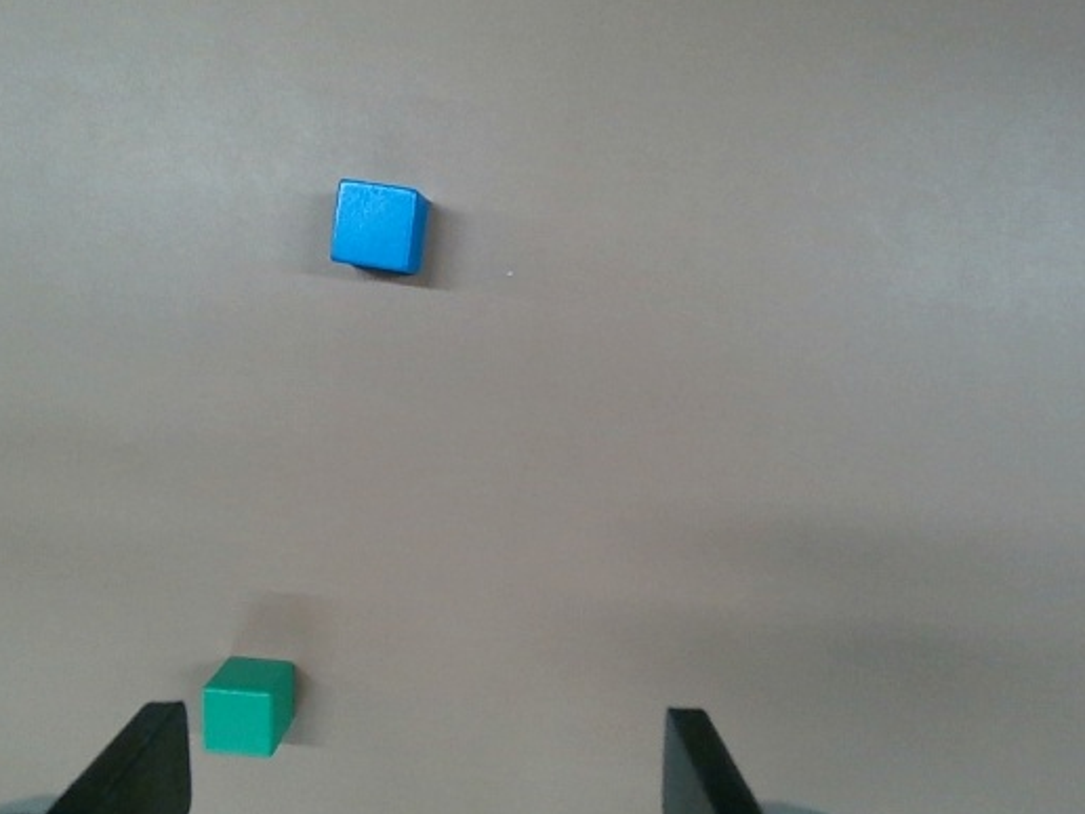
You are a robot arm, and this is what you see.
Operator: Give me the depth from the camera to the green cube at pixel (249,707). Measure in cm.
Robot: Maybe 55.4 cm.
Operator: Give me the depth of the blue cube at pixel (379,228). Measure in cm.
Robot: Maybe 49.4 cm.
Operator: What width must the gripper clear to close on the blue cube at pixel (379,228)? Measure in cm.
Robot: I'd estimate 6.0 cm.
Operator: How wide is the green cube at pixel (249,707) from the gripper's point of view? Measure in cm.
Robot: 6.3 cm or so.
